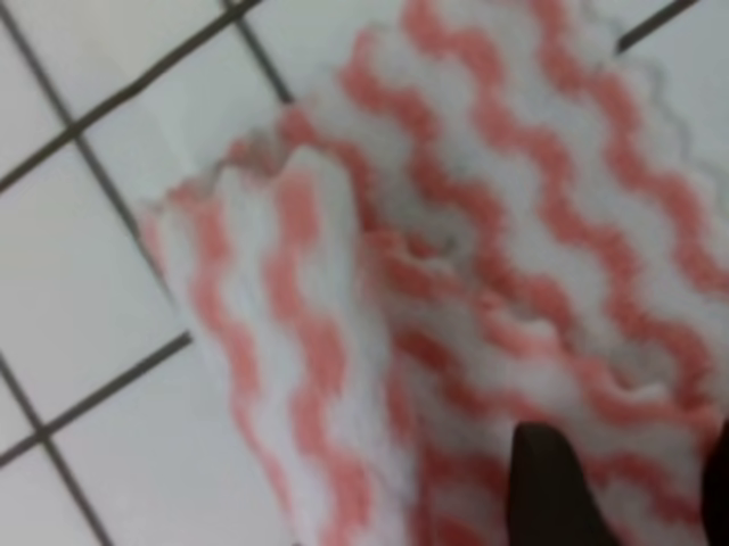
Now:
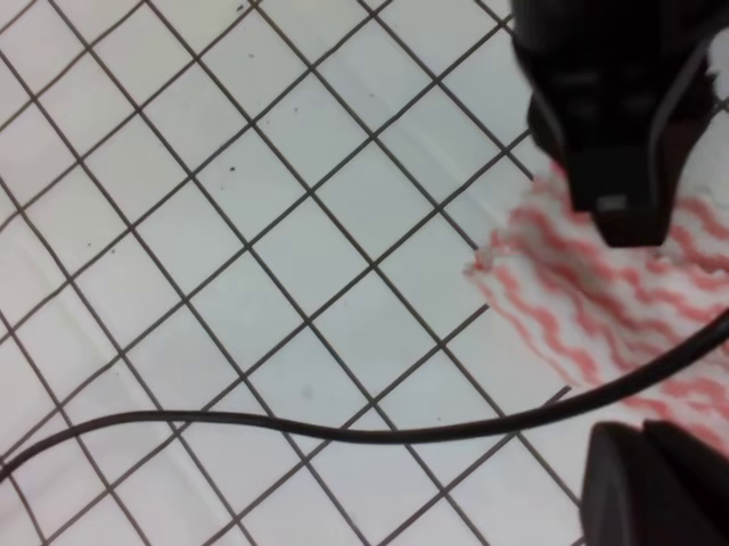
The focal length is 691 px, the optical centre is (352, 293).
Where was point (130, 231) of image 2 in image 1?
out of view
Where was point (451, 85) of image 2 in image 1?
out of view
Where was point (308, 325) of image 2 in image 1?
out of view
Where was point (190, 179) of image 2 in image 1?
out of view
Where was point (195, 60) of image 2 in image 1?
out of view
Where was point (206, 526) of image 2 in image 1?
out of view
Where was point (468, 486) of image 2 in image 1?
out of view
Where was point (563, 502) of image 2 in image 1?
out of view
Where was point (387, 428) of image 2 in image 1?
out of view
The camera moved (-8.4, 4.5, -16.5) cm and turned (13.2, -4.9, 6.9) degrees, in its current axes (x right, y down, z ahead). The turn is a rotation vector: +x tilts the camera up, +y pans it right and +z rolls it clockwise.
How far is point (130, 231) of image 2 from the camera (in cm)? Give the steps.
In image 1: out of view, so can't triangulate
Depth ≈ 34.5 cm
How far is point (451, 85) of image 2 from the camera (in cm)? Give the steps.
In image 1: out of view, so can't triangulate
Depth ≈ 32.7 cm
